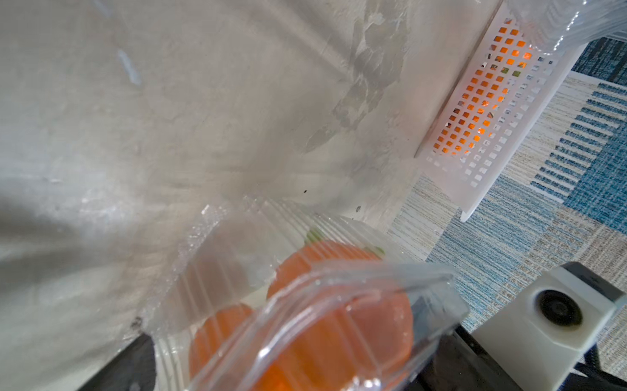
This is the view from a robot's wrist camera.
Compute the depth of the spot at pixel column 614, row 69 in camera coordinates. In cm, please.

53.4

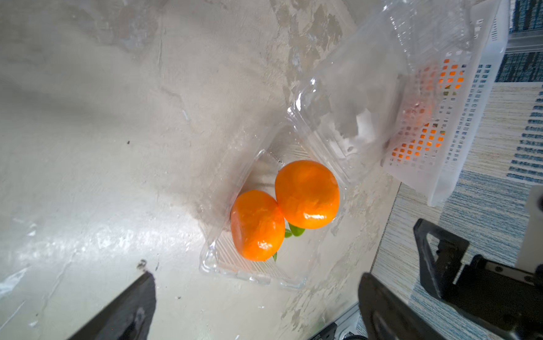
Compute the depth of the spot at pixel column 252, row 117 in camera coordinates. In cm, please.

20.9

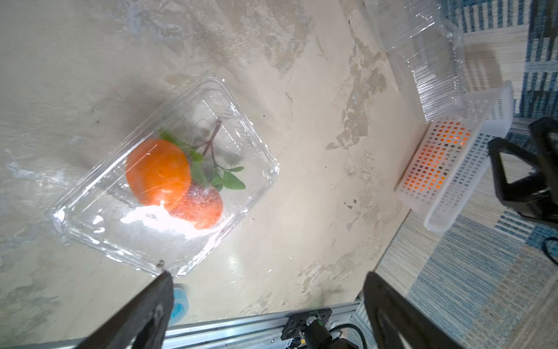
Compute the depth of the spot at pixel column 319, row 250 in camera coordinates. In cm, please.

47.3

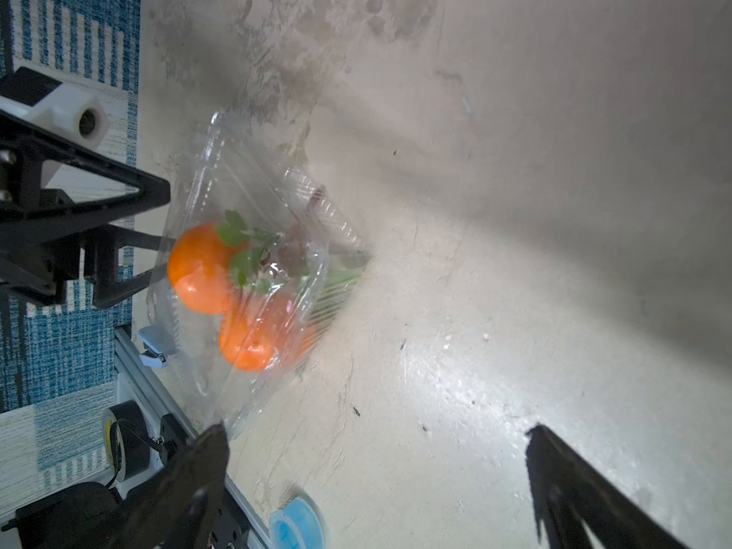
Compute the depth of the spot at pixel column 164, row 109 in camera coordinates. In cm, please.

37.1

